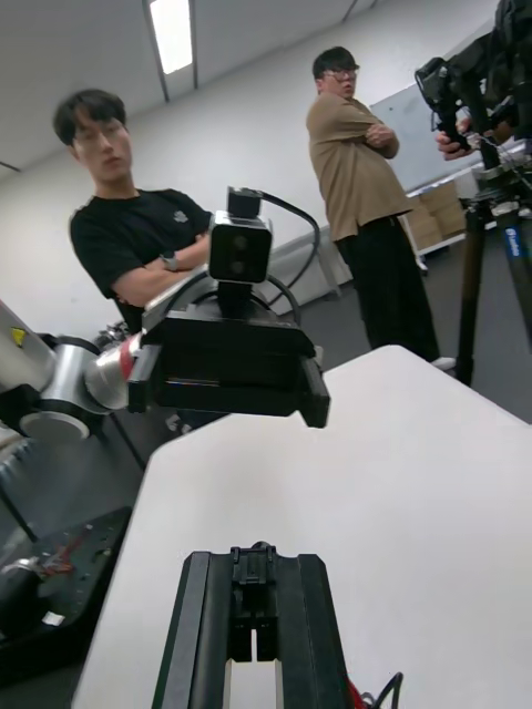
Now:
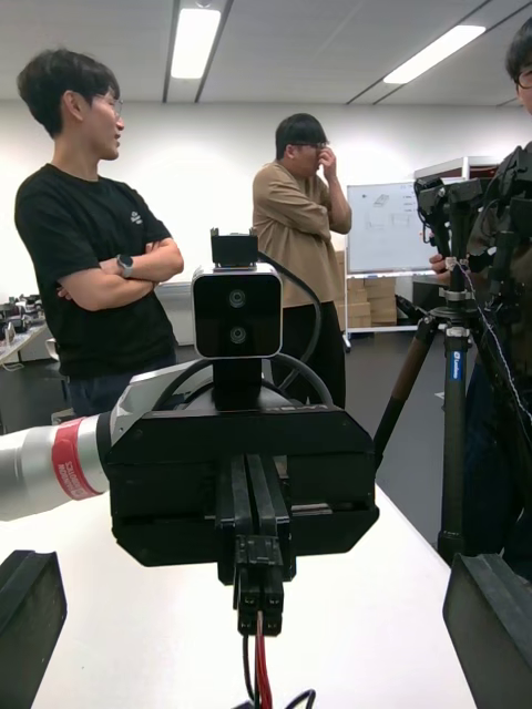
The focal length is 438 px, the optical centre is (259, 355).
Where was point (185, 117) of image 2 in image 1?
[191, 107]
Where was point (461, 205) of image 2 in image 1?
[468, 76]
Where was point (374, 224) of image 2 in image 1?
[411, 134]
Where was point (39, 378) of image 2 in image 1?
hidden
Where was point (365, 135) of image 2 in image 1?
[373, 45]
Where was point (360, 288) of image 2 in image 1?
[418, 206]
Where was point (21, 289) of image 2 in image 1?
[107, 321]
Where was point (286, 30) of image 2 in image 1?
out of view
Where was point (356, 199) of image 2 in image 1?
[385, 115]
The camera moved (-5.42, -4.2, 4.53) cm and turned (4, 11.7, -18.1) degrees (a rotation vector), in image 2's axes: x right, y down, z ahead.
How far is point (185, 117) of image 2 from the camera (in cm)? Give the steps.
Same point in image 1: (191, 107)
Lens distortion: small
With the camera's turn undone = (191, 107) rotated by (-4, -11.7, 18.1) degrees = (179, 115)
Shift in x = 179 - 185 = -6 px, too small to triangulate
Depth ≈ 448.4 cm
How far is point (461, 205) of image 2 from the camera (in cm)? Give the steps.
Same point in image 1: (468, 76)
Lens distortion: too large to triangulate
Depth ≈ 87.3 cm
